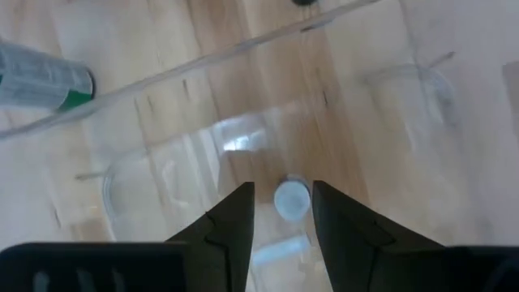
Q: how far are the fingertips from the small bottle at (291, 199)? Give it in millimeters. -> approx 39 mm
